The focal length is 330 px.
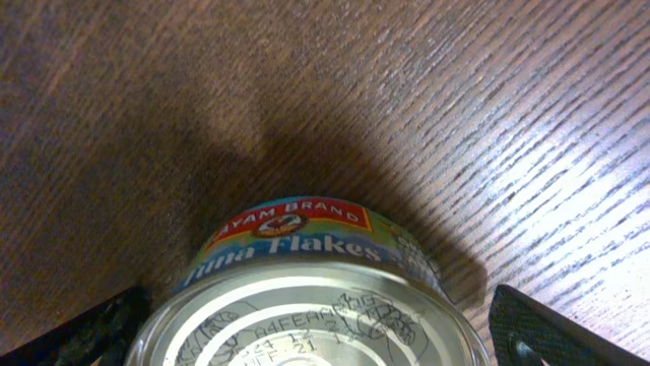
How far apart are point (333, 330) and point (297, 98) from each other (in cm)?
5.1

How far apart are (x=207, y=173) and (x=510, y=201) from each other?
0.265 ft

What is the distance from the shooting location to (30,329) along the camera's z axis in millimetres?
101

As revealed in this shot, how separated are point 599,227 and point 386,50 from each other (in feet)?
0.256

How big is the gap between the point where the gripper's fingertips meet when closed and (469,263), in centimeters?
4.4

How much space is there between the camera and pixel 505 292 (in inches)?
3.30

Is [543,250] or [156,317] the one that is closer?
[156,317]

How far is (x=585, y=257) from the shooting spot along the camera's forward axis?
9.5 centimetres

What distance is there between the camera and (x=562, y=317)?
0.072m

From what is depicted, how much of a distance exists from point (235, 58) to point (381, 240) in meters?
0.052

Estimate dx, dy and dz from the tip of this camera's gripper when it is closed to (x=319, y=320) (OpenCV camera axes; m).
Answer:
(0.000, -0.009, -0.034)

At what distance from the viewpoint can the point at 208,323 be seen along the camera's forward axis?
6.1cm

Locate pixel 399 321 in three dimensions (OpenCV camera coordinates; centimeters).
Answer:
(1.4, 2.6, 6.1)

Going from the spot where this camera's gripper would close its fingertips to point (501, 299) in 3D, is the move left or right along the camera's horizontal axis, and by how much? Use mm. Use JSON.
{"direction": "right", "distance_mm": 45}

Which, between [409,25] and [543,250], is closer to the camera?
[409,25]

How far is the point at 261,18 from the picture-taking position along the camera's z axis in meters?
0.072

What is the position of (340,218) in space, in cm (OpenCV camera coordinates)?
(0.4, 0.8, 7.4)

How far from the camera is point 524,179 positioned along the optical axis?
86mm

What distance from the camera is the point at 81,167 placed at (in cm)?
8.3

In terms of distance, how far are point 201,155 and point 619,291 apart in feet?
0.420

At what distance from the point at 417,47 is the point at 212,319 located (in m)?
0.071

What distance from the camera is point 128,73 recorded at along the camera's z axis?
76mm

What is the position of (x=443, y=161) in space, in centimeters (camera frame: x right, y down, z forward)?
(3.1, -0.5, 8.4)
